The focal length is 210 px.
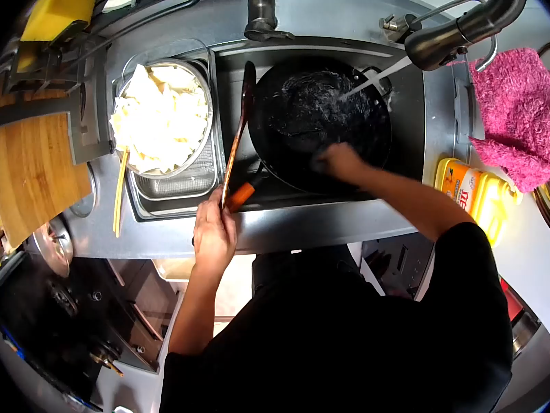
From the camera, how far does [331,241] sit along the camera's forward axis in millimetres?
629

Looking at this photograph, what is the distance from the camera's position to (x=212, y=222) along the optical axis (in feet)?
1.11

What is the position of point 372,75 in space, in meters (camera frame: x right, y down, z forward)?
(0.289, -0.398, 0.501)

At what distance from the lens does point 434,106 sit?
1.148 feet

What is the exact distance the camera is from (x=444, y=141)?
377mm

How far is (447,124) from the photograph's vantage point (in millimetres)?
364

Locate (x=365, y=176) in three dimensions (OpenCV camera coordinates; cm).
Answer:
(17.5, -5.8, 38.3)

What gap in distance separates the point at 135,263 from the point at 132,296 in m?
0.20

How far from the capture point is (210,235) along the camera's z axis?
33.7cm

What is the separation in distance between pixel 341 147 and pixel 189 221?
0.38 m

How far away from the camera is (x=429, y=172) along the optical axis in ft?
1.34

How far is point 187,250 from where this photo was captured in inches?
18.67

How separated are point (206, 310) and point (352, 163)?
15.55 inches

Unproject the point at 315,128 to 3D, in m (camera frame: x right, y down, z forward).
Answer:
(0.109, -0.215, 0.545)

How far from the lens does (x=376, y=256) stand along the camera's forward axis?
4.446ft
